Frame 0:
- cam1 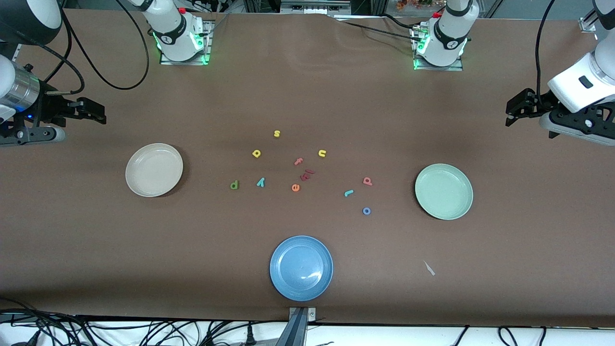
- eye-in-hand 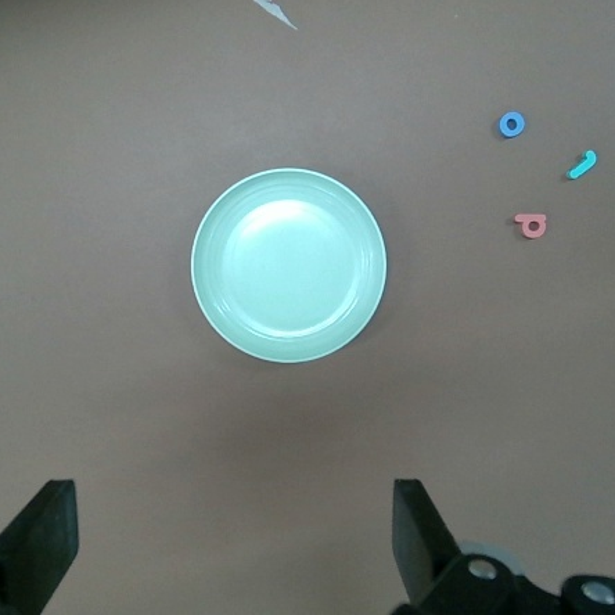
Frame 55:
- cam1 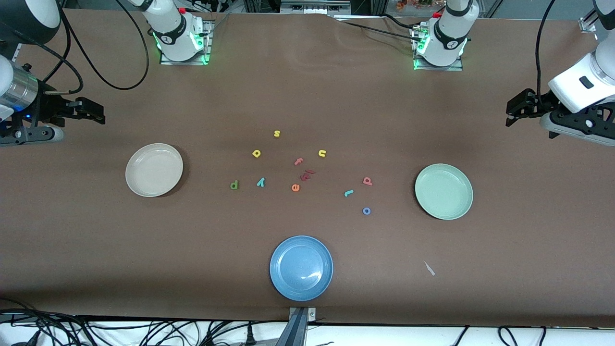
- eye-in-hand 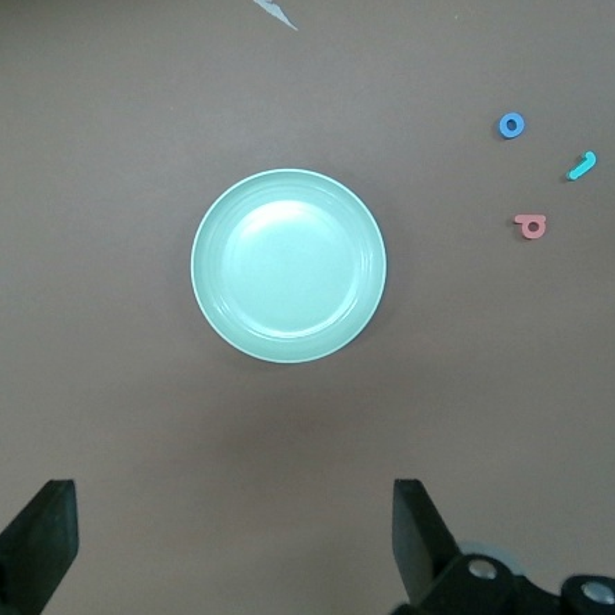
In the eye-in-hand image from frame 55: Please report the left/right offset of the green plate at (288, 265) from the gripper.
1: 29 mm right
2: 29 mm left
1: 29 mm right
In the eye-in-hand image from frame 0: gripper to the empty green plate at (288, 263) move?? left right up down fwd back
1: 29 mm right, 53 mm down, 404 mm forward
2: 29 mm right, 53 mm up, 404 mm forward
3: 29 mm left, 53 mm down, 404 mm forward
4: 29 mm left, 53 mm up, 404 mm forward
2: 29 mm right, 53 mm up, 404 mm forward
